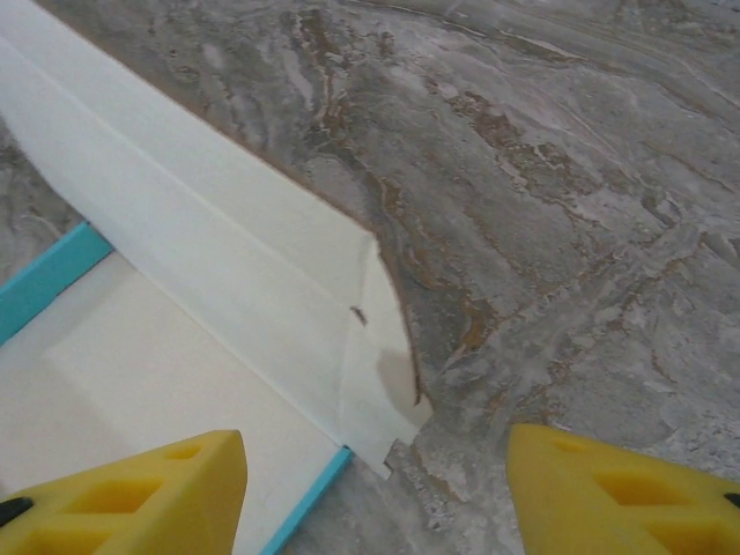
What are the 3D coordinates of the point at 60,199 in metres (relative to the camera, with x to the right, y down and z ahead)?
(-0.209, -0.053, 0.300)

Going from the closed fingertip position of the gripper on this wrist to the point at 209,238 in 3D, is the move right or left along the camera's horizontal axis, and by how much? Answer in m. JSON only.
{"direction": "left", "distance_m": 0.050}

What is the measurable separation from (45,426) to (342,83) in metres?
0.290

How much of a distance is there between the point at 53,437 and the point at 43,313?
75mm

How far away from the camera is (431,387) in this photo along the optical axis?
0.791 feet

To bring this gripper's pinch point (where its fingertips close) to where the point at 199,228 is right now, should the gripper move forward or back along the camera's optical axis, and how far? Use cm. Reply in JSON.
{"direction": "forward", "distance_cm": 4.3}

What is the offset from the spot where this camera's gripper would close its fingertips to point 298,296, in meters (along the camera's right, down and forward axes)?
(-0.020, -0.031, 0.023)

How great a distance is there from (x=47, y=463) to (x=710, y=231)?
40.0 cm

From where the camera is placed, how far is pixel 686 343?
0.814 ft

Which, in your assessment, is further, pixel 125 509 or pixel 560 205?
pixel 560 205

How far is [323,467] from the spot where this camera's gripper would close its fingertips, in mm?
146

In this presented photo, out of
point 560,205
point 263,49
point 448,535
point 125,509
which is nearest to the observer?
point 125,509

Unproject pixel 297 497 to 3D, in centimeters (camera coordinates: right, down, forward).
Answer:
(-3.6, 10.7, 21.9)

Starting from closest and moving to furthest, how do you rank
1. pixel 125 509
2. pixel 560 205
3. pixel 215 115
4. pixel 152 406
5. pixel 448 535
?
pixel 125 509 < pixel 448 535 < pixel 152 406 < pixel 560 205 < pixel 215 115

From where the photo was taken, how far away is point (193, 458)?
78 millimetres

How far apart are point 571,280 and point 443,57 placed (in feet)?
0.666

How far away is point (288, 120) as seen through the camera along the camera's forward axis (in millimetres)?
326

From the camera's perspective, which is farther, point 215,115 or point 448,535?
point 215,115

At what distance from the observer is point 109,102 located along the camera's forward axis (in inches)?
4.84

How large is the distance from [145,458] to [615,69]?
0.396 m

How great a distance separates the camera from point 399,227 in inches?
11.21

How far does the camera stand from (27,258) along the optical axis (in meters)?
0.281

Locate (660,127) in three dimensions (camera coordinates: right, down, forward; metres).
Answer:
(0.204, -0.106, 0.316)

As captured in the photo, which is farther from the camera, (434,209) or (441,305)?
(434,209)

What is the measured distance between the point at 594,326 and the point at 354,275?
0.212 metres

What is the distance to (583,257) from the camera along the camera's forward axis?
273mm

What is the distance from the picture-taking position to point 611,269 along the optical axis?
0.269 metres
